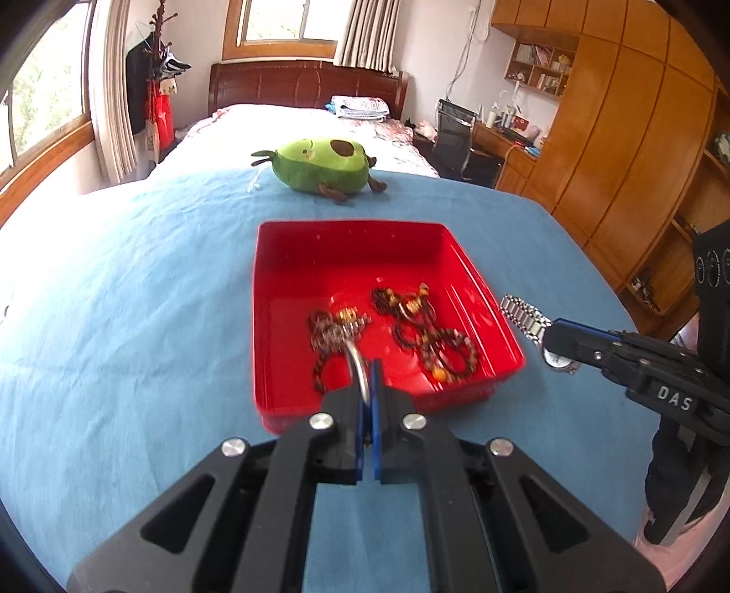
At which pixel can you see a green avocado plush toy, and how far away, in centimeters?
(319, 164), 45.1 centimeters

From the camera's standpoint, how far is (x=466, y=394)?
0.829ft

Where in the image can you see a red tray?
(351,237)

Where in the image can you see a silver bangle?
(356, 365)

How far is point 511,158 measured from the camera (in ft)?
6.362

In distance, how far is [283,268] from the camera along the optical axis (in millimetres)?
362

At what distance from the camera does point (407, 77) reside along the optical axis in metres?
2.047

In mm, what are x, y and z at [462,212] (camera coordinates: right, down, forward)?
(209, -192, 565)

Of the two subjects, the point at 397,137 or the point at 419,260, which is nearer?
the point at 419,260

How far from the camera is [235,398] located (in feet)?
0.791

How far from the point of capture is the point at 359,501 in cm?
20.1

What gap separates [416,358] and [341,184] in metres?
0.343

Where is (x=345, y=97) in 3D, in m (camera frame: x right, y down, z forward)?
(-0.175, -1.710, 1.902)

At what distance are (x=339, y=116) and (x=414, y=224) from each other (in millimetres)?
2055

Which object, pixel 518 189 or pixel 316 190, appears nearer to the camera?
pixel 316 190

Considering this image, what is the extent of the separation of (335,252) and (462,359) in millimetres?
216

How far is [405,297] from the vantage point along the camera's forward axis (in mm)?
364

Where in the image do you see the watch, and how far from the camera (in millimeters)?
(529,319), 166 millimeters

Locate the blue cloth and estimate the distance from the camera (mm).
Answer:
(136, 283), 299 mm

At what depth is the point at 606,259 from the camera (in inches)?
49.19

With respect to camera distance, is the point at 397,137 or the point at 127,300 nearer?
the point at 127,300

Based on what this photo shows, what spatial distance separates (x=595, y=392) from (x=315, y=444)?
1.505 feet
